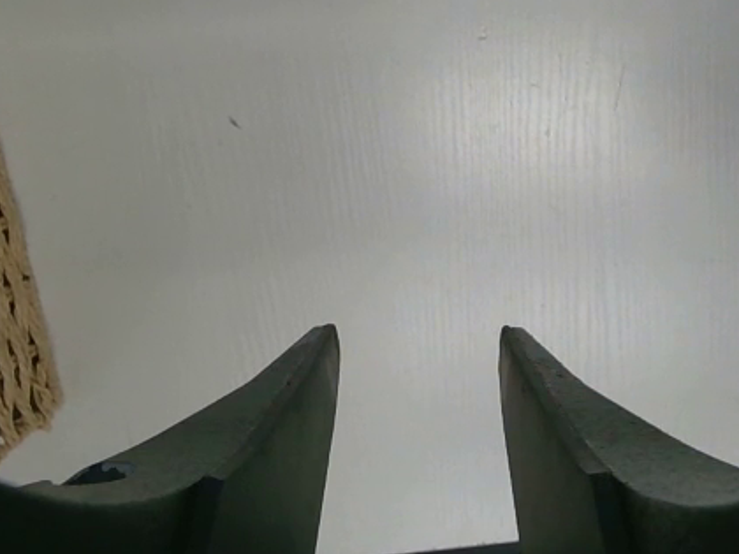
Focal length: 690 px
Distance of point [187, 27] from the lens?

347 millimeters.

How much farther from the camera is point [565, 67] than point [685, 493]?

288 millimeters.

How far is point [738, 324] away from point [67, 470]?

402 millimeters.

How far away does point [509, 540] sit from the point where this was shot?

431 millimeters.

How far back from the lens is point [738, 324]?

388 millimeters.

